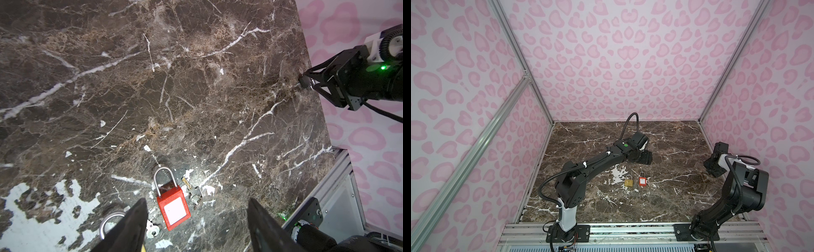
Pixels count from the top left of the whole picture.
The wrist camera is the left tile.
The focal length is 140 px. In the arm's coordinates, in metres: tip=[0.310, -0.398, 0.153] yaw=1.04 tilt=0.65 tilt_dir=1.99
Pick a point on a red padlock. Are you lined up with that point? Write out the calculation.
Red padlock: at (174, 209)
Spot straight below the gripper: (158, 164)
Gap right in the image: about 0.021 m
Gap up in the image: about -0.061 m
Image right, in the arm's axes = (cos(yaw), sin(yaw)) = (cos(1.04), sin(1.04)) = (0.506, 0.862)
Image up, in the arm's axes = (-sin(yaw), cos(yaw)) = (-0.862, 0.506)
Move = gap right * image right + gap up * image up = 0.021 * (0.506, 0.862) + (-0.061) * (-0.862, 0.506) = (0.063, -0.013) m
Goal = tip + move = (0.310, -0.398) + (0.063, -0.013) = (0.373, -0.411) m
Length of the move = sqrt(0.063^2 + (-0.013)^2) = 0.064 m
Lined up (within 0.02 m)? 0.064 >= 0.02, so no
